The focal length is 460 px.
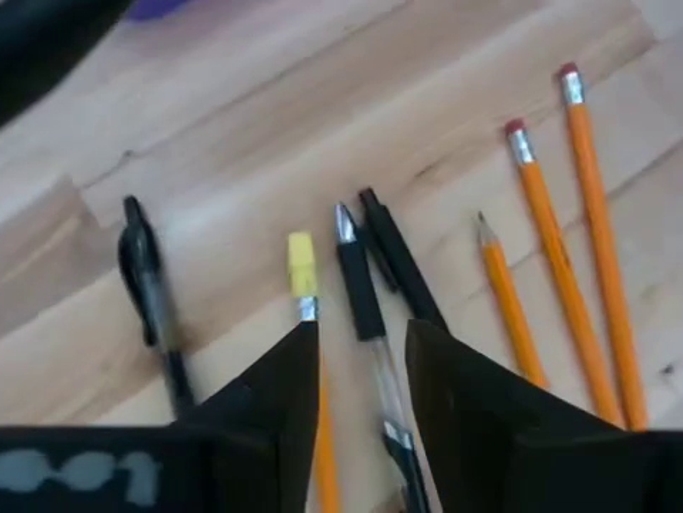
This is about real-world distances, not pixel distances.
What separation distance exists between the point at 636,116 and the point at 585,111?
0.030 m

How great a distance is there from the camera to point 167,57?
181 mm

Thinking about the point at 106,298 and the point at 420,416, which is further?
the point at 106,298

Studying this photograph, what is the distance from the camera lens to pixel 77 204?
0.168 metres

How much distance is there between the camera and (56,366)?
0.160 m

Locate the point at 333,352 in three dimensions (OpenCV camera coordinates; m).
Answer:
(-0.003, 0.037, 0.179)

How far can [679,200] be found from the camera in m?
0.216

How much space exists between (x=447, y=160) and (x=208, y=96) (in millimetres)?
102

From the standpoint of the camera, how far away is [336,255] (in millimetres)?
184

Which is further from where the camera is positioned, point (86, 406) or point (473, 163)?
point (473, 163)

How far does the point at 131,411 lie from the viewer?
0.534 ft

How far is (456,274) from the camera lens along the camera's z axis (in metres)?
0.192

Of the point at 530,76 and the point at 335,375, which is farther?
the point at 530,76

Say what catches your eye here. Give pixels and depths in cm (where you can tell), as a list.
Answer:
- clear barrel [362, 285]
- yellow-tipped pencil [303, 268]: 17.4 cm

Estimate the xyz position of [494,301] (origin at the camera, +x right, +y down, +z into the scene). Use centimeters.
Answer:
(6.4, 1.9, 19.4)

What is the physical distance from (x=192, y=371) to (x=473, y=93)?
0.164 m

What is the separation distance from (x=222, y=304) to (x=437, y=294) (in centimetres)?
8.6

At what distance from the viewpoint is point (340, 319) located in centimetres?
18.1
